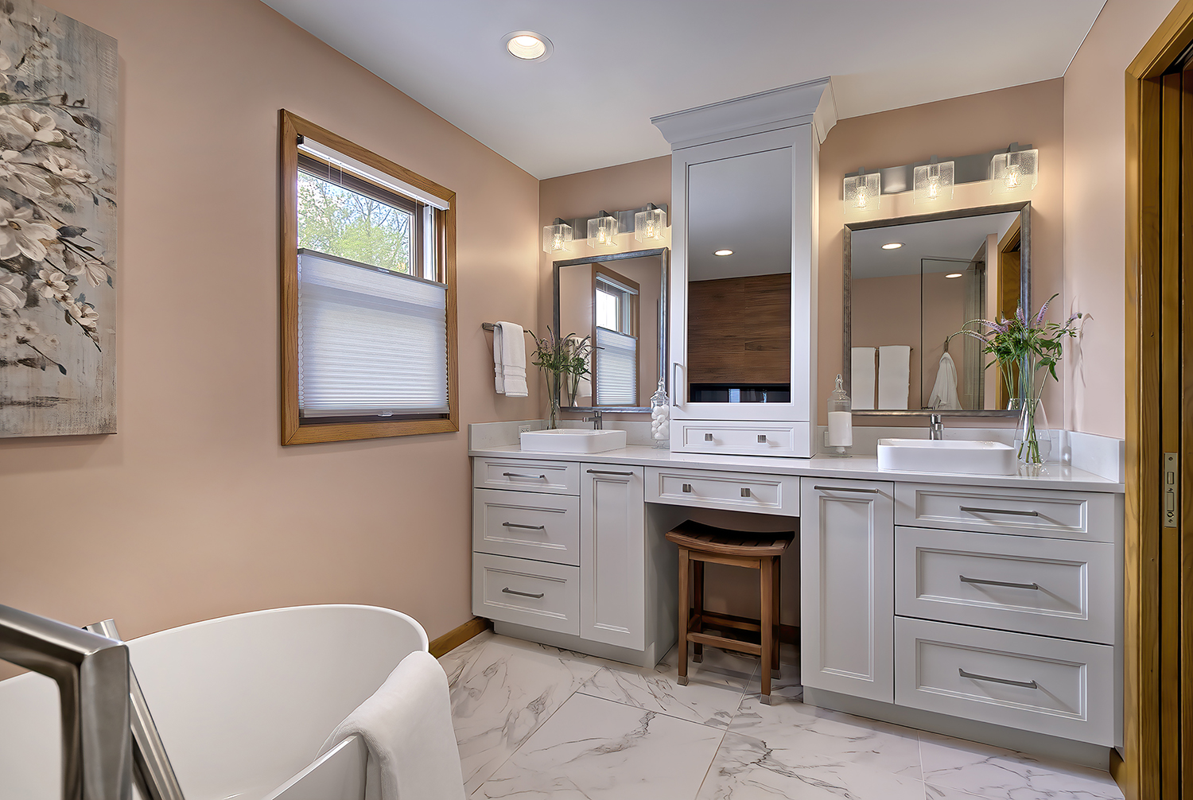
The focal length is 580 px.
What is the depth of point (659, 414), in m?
2.969
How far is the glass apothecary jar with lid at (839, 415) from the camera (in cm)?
252.7
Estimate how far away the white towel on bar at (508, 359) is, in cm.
300.0
